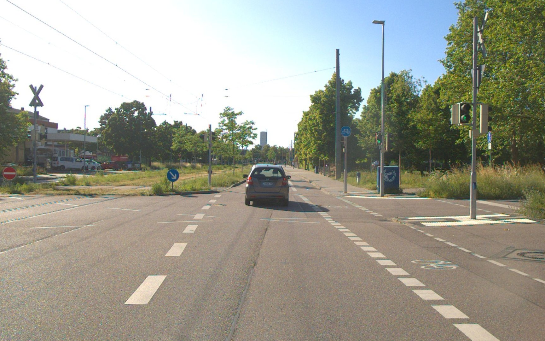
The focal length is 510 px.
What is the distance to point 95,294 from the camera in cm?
609

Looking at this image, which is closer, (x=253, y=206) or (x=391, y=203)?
(x=253, y=206)

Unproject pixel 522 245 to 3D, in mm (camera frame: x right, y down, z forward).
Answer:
(4943, 1407, 9930)

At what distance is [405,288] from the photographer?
6408 mm

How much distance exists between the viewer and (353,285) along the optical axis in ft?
21.5

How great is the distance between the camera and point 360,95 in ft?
181

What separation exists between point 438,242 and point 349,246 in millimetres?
2032

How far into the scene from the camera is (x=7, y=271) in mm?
7351

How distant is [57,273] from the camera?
7391 millimetres

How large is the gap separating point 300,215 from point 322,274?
353 inches

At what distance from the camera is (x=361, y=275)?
23.7ft

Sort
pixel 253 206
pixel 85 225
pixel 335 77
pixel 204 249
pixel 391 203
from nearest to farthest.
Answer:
pixel 204 249 → pixel 85 225 → pixel 253 206 → pixel 391 203 → pixel 335 77

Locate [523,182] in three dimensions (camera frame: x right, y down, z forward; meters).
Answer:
(11.05, 0.51, 22.07)

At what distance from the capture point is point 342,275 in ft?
23.5

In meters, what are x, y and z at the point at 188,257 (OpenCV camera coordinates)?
(-1.41, 1.38, 8.57)

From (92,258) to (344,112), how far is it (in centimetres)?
5069

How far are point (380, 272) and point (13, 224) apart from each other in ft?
31.5

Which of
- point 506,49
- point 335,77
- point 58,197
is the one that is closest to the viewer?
point 58,197

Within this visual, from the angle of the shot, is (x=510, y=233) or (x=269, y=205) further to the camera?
(x=269, y=205)

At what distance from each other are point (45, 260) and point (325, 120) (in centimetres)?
4954

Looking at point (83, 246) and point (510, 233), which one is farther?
point (510, 233)

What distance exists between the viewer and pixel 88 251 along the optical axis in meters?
9.06

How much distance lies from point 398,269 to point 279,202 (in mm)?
11036
